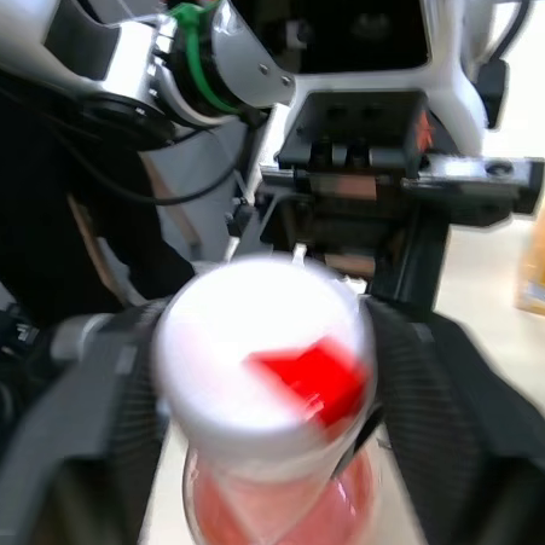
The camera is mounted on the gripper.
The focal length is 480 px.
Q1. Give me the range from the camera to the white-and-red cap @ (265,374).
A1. Looks like 8.0 centimeters.

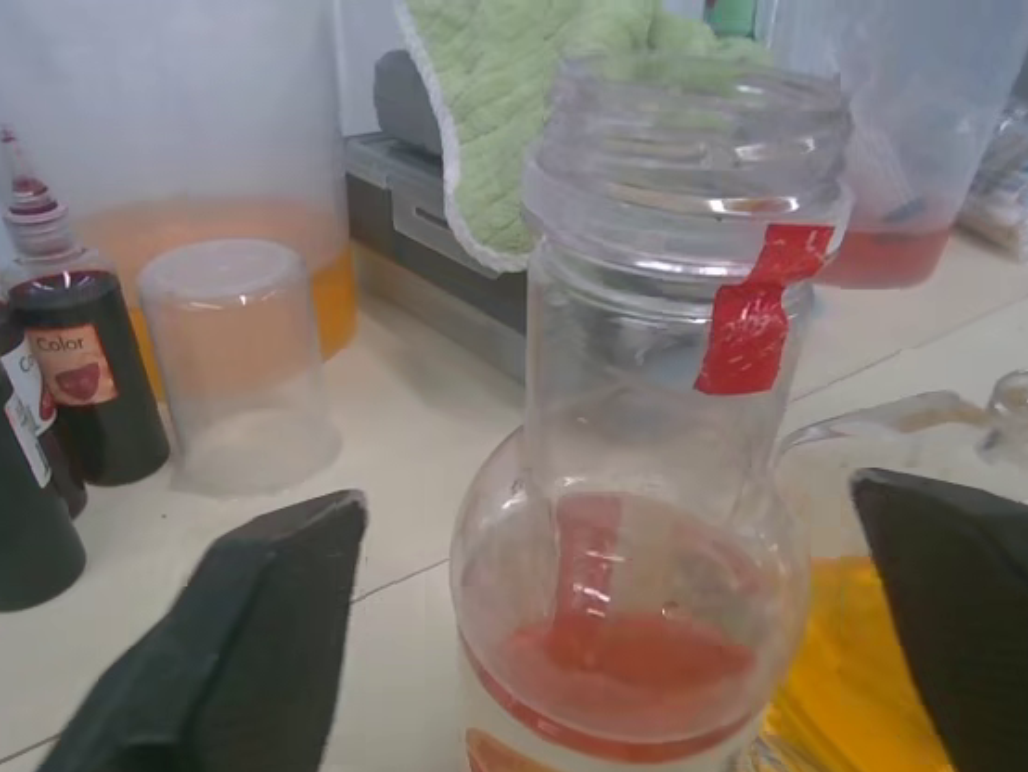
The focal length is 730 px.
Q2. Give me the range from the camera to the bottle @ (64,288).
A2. Looks like 26.9 centimeters.

